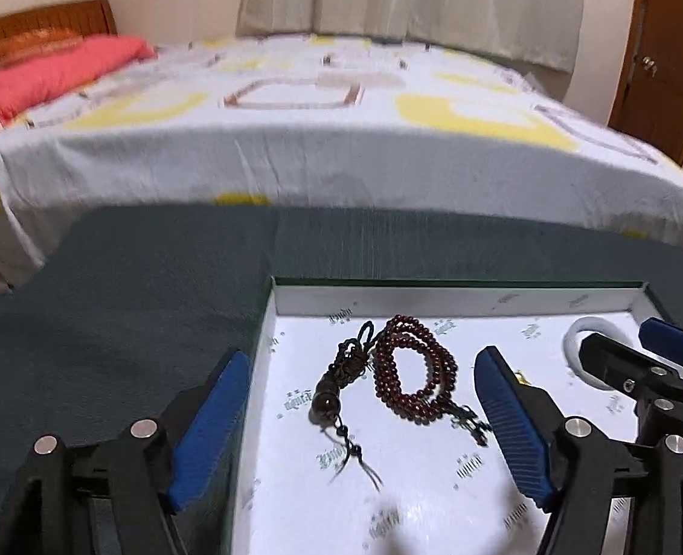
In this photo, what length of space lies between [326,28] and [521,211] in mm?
1453

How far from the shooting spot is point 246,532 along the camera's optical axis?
0.484 ft

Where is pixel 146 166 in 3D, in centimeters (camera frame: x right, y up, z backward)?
(-26.5, 14.5, -43.8)

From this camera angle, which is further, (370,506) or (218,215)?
(218,215)

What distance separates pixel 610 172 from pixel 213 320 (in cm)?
51.0

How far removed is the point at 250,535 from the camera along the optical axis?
0.150 m

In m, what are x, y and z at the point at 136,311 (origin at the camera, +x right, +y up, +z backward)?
(-0.167, -0.029, -0.269)

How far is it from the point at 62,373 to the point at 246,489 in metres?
0.166

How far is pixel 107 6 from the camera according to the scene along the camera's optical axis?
51.18 inches

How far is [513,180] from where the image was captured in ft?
1.364

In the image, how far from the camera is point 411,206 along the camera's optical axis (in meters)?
0.436

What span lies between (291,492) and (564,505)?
0.156m

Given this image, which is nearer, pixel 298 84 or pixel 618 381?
pixel 618 381

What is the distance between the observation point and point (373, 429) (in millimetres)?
203

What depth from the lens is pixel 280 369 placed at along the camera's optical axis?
0.765ft

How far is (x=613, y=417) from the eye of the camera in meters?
0.196

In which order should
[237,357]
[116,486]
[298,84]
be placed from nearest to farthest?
[116,486], [237,357], [298,84]

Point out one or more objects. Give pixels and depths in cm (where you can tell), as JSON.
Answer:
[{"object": "bed", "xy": [302, 134], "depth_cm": 41.9}, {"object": "white bangle", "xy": [573, 337]}, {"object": "dark red bead necklace", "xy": [416, 376]}, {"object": "dark green cloth", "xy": [91, 322], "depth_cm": 25.0}, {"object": "tassel", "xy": [336, 394], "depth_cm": 21.2}, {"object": "pink pillow", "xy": [43, 74]}]
